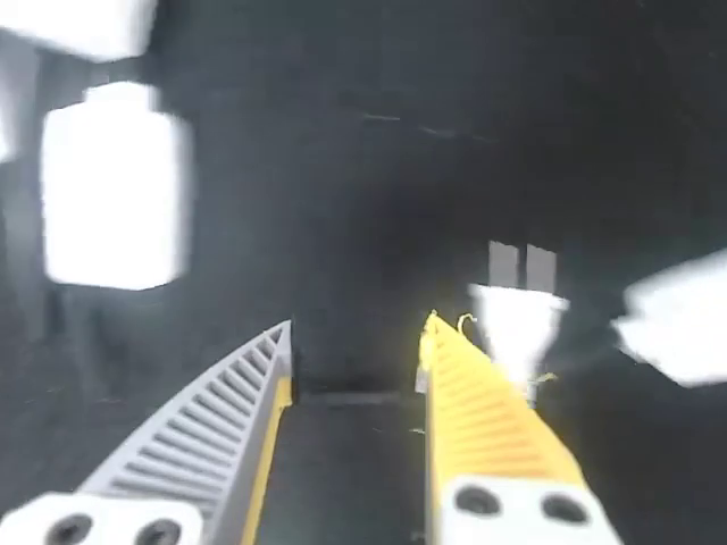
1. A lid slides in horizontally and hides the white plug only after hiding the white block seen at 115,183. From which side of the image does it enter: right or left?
left
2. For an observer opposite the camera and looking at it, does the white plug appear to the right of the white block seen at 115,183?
no
